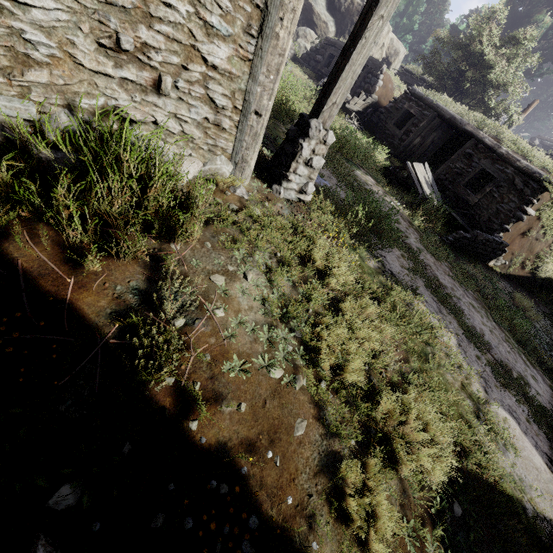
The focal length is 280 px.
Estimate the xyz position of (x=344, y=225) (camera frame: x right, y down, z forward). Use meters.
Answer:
(1.32, -0.99, 5.39)

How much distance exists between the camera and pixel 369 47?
3893mm

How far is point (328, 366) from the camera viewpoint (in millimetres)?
2770

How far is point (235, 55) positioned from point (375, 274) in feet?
12.1

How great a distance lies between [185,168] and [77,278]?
2.09m

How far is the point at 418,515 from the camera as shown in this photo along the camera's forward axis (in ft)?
8.01

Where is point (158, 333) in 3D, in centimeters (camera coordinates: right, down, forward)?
(-97, 47, 228)

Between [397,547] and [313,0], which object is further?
[313,0]

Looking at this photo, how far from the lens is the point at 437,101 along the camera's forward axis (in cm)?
1295

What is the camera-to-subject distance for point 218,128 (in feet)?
12.0

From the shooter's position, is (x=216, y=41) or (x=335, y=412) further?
(x=216, y=41)

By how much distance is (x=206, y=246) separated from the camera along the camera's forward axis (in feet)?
10.4

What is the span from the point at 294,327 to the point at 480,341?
4.19 m

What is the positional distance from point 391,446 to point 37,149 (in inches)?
166

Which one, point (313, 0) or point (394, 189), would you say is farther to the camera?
point (313, 0)

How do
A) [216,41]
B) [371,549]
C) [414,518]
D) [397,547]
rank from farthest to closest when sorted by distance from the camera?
[216,41]
[414,518]
[397,547]
[371,549]

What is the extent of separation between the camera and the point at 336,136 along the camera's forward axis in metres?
9.15

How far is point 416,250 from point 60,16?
22.7 feet

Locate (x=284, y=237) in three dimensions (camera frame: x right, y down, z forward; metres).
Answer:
(0.12, -0.57, 4.00)

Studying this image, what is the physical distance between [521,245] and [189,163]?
39.8 ft

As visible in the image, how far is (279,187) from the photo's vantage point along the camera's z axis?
4777mm

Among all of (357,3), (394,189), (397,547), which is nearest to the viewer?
(397,547)

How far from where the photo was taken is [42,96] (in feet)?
8.55
